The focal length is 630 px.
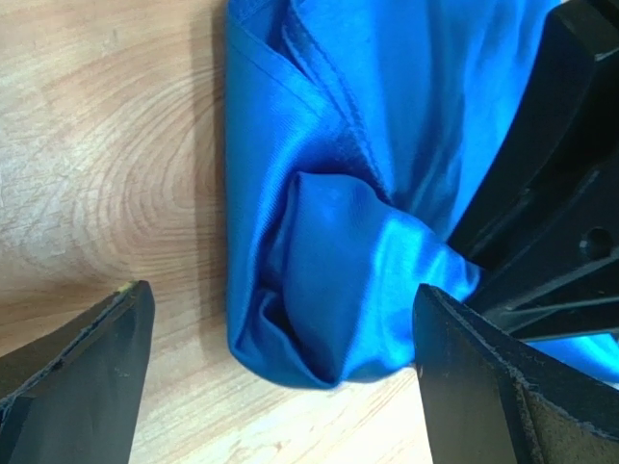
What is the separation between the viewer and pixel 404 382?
0.247 metres

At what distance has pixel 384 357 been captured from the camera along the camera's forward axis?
0.170 m

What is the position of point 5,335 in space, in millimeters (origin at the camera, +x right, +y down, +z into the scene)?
(-68, 23, 136)

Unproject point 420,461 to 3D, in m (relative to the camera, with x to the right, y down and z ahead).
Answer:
(0.045, 0.094, 0.260)

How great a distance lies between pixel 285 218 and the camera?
0.572 feet

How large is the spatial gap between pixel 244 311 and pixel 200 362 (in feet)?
0.068

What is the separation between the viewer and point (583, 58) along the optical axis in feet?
0.499

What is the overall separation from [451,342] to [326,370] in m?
0.055

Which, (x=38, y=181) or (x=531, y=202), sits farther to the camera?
(x=531, y=202)

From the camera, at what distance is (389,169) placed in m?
0.218

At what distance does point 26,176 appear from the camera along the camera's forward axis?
0.137 metres

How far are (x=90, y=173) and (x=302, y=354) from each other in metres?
0.072

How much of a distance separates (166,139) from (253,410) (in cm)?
8.7

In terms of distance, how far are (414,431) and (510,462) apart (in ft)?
0.573

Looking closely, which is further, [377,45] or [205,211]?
[377,45]

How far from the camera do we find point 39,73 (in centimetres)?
13.7

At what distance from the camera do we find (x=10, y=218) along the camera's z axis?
13.5cm

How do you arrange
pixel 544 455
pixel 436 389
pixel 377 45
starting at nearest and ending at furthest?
pixel 544 455, pixel 436 389, pixel 377 45

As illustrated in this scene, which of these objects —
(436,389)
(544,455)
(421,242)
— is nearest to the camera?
(544,455)

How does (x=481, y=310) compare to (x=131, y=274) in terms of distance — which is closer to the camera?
(x=131, y=274)

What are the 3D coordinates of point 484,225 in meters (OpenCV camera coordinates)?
(0.053, -0.002, 0.193)

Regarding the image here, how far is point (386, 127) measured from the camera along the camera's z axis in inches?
8.52

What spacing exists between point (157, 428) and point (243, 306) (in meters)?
0.040
